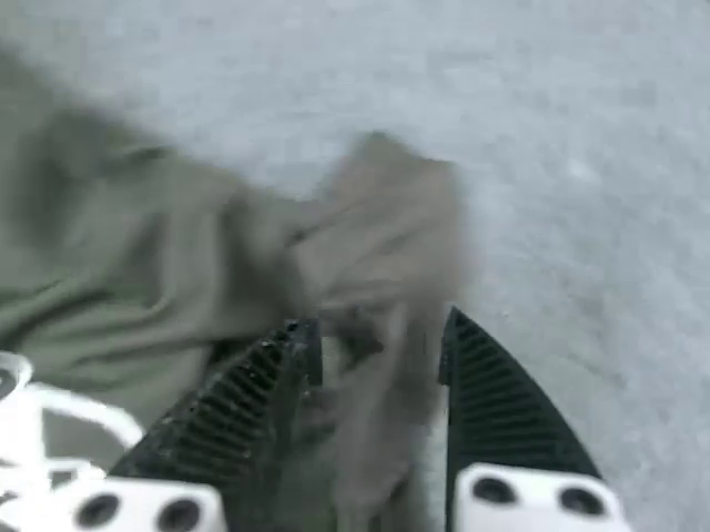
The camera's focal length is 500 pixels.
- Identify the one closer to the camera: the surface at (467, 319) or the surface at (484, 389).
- the surface at (484, 389)
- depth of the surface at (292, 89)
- 181 millimeters
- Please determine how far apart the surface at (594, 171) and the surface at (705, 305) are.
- 84 millimeters
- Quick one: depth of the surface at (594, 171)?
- 207 millimeters
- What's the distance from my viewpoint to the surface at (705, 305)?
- 225 millimeters
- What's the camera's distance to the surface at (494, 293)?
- 205 millimeters
